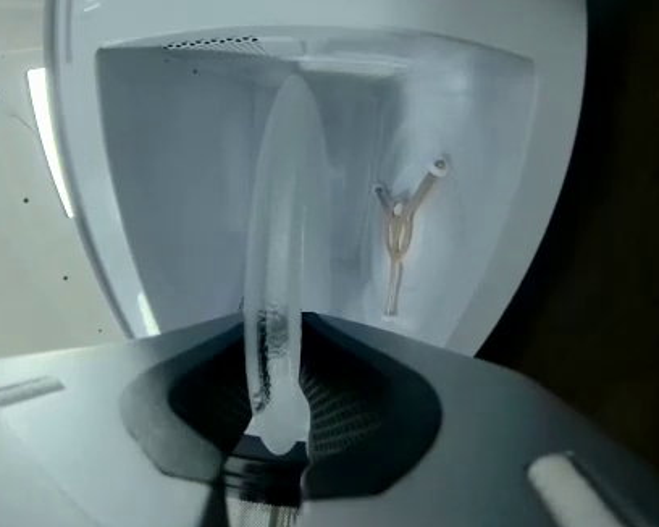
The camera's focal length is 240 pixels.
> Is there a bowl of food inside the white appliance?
No, there is no bowl of food inside it.
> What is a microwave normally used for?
A microwave is normally used for heating or cooking food.
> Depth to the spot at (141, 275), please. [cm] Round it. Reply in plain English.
It's roughly 11 cm from the lens.
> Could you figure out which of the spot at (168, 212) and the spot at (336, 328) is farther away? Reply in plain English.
The spot at (168, 212), by depth.
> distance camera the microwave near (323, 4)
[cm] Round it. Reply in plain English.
It's 5 cm away.
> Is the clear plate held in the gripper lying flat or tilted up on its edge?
The clear plate is tilted up on its edge.
